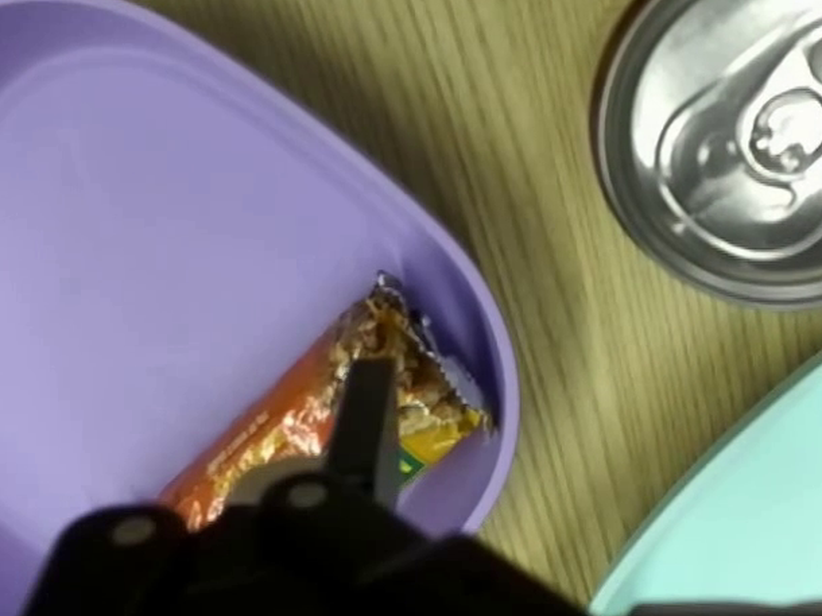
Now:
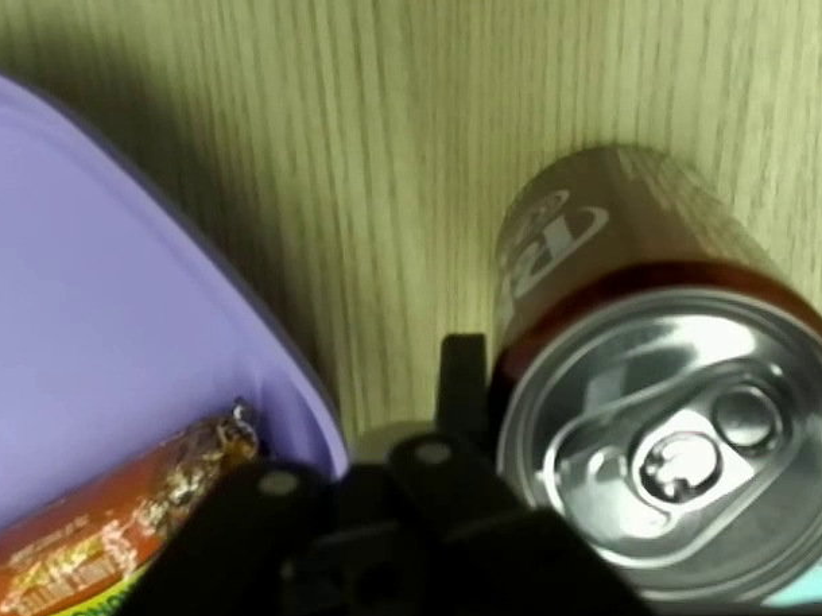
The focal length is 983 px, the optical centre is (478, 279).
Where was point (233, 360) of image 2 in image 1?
[371, 239]
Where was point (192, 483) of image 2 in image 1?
[353, 355]
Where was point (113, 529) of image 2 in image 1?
[292, 417]
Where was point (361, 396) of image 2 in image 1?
[499, 252]
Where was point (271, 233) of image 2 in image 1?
[378, 109]
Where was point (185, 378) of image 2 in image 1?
[330, 271]
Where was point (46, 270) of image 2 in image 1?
[185, 196]
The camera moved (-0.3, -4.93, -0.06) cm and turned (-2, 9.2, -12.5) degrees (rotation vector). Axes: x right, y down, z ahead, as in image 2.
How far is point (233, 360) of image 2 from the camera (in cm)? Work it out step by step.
Same point in image 1: (371, 239)
Lens distortion: small
Without the rotation = (371, 239) rotated by (2, -9.2, 12.5) degrees = (223, 163)
Parallax in y = 163 - 360 = -197 px
Pixels from centre = 163 - 279 = -116 px
Depth = (focal length * move down - pixels from centre * move ahead) / parallax = (983 * (-4.93) - (-116) * (-0.06)) / (-197) = (-4846.19 - 6.96) / (-197) = -4853.15 / (-197) = 24.6 cm
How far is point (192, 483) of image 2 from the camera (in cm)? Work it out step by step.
Same point in image 1: (353, 355)
Lens distortion: small
Without the rotation = (353, 355) rotated by (2, -9.2, 12.5) degrees = (179, 275)
Parallax in y = 275 - 483 = -208 px
Pixels from centre = 275 - 279 = -4 px
Depth = (focal length * move down - pixels from centre * move ahead) / parallax = (983 * (-4.93) - (-4) * (-0.06)) / (-208) = (-4846.19 - 0.24) / (-208) = -4846.43 / (-208) = 23.3 cm
